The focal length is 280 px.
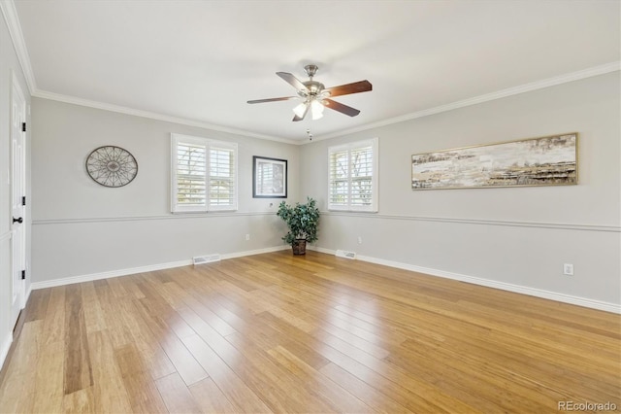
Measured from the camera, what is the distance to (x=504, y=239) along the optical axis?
3.60 meters

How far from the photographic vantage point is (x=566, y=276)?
315 cm

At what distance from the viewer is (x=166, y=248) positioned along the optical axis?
15.3 ft

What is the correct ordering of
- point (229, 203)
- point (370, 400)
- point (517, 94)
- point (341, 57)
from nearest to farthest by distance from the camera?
point (370, 400) → point (341, 57) → point (517, 94) → point (229, 203)

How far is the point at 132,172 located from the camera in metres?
4.27

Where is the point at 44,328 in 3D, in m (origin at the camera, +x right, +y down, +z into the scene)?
(-2.41, 1.10, 2.50)

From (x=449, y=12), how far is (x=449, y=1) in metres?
0.12

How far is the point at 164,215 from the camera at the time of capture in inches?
182

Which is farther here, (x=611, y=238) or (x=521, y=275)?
(x=521, y=275)

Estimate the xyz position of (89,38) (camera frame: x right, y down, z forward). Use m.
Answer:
(-1.91, -1.46, 2.38)

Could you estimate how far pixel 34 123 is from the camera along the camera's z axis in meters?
3.55

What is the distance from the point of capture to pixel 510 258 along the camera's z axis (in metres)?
3.54

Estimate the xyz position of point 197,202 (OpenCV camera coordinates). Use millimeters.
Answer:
(-2047, -79, 4988)

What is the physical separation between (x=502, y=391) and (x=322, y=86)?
290 cm

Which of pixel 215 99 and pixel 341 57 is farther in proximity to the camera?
pixel 215 99

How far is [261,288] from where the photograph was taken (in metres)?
3.66

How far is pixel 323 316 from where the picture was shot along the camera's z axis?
279 centimetres

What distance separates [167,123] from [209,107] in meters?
1.02

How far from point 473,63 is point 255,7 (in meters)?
2.20

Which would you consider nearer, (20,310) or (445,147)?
(20,310)

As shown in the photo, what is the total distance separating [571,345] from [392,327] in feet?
4.57

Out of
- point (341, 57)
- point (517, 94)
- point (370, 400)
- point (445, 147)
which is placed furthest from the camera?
point (445, 147)

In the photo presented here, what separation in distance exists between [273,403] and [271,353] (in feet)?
1.73
